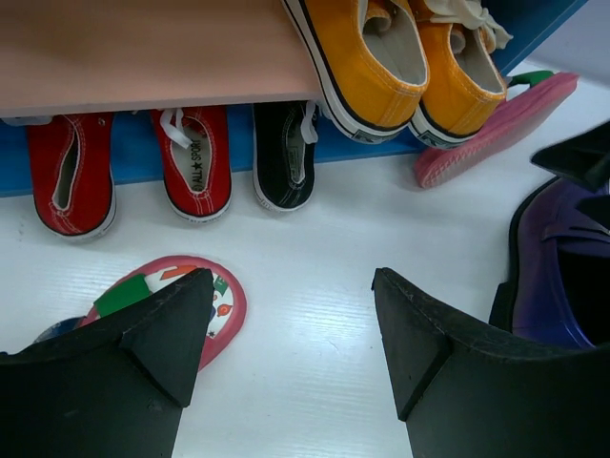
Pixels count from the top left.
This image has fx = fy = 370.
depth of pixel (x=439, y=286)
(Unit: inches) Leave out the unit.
17.4

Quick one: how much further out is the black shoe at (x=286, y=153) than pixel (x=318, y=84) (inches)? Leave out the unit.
2.2

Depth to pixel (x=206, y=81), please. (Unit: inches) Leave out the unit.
11.1

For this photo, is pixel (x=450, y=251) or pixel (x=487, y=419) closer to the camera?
pixel (x=487, y=419)

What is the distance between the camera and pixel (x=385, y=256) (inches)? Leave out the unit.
17.1

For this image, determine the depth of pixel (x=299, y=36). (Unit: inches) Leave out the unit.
12.3

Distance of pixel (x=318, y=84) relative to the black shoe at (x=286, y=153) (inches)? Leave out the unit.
3.0

